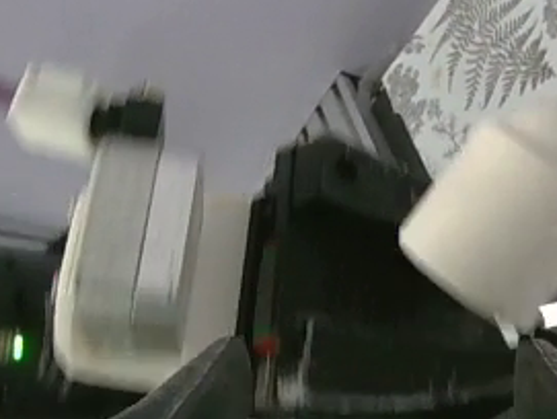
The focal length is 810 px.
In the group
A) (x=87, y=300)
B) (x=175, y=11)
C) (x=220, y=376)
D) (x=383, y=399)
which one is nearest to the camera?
(x=220, y=376)

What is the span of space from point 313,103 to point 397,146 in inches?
5.85

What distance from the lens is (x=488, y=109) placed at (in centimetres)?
60.2

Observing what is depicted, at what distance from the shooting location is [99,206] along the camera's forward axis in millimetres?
182

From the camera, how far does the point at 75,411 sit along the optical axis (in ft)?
0.828

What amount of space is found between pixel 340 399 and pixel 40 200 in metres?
0.685

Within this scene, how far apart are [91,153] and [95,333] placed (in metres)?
0.043

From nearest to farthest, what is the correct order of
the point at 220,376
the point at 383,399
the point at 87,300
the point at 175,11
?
the point at 220,376, the point at 87,300, the point at 383,399, the point at 175,11

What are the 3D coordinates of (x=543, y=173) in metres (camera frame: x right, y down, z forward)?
(0.049, -0.007, 0.144)

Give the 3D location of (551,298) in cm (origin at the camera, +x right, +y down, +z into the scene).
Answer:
(5.5, 1.8, 15.7)

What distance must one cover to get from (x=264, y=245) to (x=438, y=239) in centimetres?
8.4

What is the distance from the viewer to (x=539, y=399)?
0.398ft

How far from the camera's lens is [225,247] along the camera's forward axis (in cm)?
22.8

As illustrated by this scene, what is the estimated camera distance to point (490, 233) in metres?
0.148

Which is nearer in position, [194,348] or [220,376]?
[220,376]

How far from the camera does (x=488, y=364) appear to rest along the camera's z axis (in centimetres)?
21.5

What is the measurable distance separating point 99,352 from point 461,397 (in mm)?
95

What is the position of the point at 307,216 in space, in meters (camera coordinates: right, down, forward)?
(0.009, 0.002, 0.229)

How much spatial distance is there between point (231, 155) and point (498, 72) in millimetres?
329

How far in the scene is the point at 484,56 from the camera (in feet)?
2.034

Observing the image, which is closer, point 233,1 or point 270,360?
point 270,360

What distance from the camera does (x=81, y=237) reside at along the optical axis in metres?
0.179
